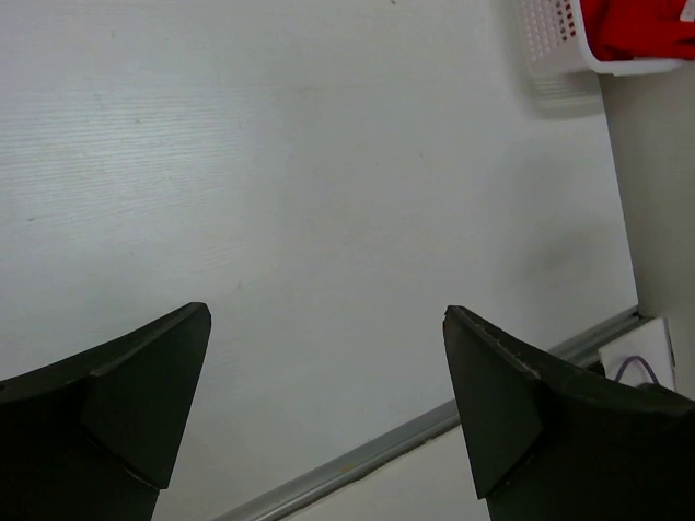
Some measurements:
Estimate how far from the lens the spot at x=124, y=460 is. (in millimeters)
around 92 mm
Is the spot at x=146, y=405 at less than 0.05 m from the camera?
no
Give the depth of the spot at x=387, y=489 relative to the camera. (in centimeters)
around 47.2 cm
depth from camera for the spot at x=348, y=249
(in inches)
around 18.0 in
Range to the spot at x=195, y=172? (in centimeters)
around 38.6 cm
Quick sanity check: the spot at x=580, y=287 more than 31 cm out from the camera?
yes
